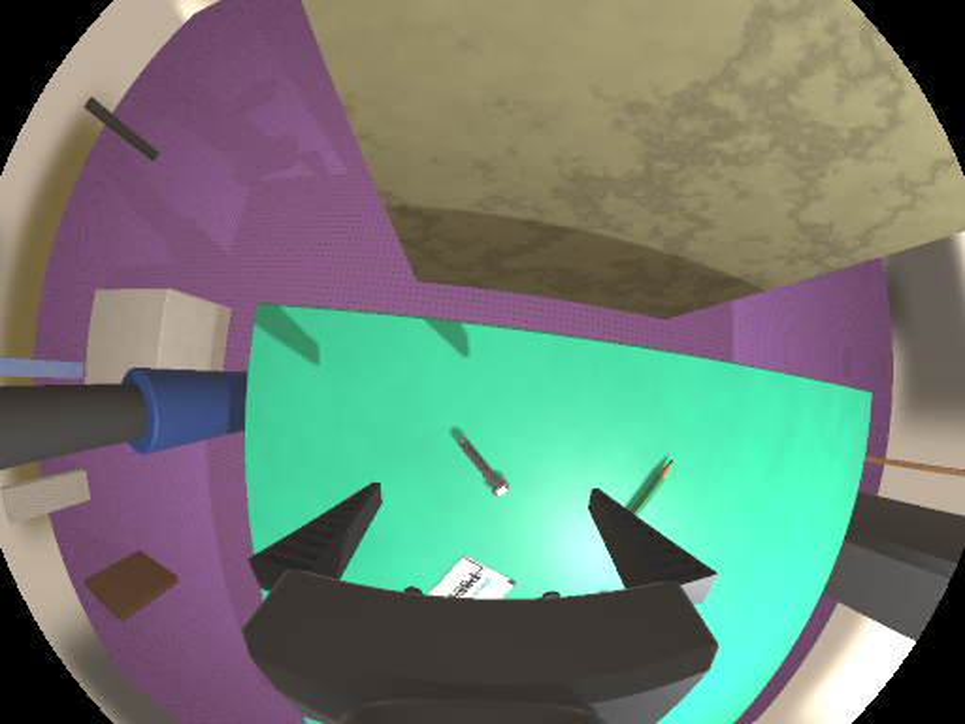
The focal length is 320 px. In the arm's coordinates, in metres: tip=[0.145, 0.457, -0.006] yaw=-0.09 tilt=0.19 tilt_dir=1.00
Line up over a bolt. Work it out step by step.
Bolt: pixel (483, 468)
Going straight down, the gripper lands at: (476, 459)
Offset right in the picture: about 0.005 m
Offset up in the picture: about -0.006 m
Picture right, in the arm's axes = (cos(yaw), sin(yaw)) = (cos(-0.09), sin(-0.09)) = (0.996, -0.090)
Picture up, in the arm's axes = (-sin(yaw), cos(yaw)) = (0.090, 0.996)
Move = offset right * picture right + offset up * picture up = 0.005 * (0.996, -0.090) + (-0.006) * (0.090, 0.996) = (0.004, -0.006) m
New position = tip + move = (0.145, 0.457) + (0.004, -0.006) = (0.149, 0.451) m
Length of the move = sqrt(0.004^2 + (-0.006)^2) = 0.007 m
Lined up to begin with (within 0.02 m)? 0.007 < 0.02, so yes
